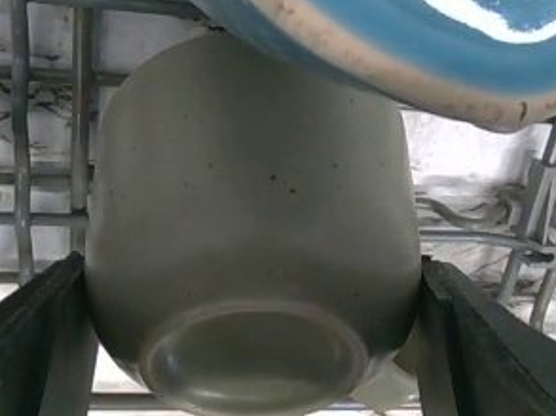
**Can you tell how far the surface at x=443, y=183 is from the camera in centimeters? Format: JSON**
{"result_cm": 21.3}

**Could you tell me how far apart the speckled grey mug at pixel x=247, y=234 and the surface at x=314, y=59 really are in centimeters? Format: JSON**
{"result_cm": 4.9}

**Is the surface at x=314, y=59 out past 10 centimetres from the camera? Format: JSON**
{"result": false}

**Given the speckled grey mug at pixel x=247, y=234 and the surface at x=475, y=122, return the one closer to the camera. Format: JSON**
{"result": "surface at x=475, y=122"}

**Quick one: depth of the surface at x=539, y=263 in centimeters? Format: JSON**
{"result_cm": 23.0}

**Depth-wise, the surface at x=507, y=166 or the surface at x=74, y=354: which comes first? Format: JSON**
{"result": "surface at x=74, y=354"}

**Work out how far the surface at x=27, y=310 is from the camera's viewpoint. Use centimeters. Format: JSON**
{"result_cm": 11.0}

